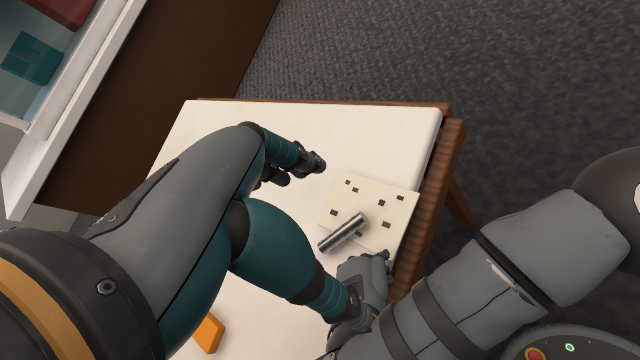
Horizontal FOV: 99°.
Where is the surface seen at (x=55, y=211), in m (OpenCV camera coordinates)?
(-3.724, 0.444, 3.882)

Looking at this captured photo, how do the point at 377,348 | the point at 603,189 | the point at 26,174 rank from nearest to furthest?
the point at 603,189 → the point at 377,348 → the point at 26,174

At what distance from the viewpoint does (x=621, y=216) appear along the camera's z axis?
15.0cm

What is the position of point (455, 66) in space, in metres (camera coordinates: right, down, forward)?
(0.736, -0.617, 1.498)

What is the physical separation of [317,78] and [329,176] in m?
1.678

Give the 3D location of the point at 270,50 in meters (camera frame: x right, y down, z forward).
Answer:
(-0.476, -1.244, 2.649)

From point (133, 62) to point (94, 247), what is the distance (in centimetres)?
253.4

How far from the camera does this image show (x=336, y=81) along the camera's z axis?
6.500 ft

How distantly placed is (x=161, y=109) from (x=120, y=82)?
12.47 inches

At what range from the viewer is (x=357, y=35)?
202.9cm

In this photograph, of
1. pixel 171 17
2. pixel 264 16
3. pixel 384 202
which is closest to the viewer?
pixel 384 202

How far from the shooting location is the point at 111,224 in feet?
0.254

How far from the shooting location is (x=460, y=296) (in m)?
0.187

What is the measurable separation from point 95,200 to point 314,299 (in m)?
2.520

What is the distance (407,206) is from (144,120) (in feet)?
7.624

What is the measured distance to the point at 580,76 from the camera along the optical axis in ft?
3.801

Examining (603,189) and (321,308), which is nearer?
(321,308)

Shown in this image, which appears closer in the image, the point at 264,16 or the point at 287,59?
the point at 287,59

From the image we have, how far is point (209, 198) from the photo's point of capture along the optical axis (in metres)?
0.089

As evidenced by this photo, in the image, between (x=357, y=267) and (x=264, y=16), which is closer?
(x=357, y=267)

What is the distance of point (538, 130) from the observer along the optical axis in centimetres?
117.5

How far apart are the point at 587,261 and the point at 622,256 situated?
15 mm

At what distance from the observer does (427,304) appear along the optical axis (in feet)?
0.653
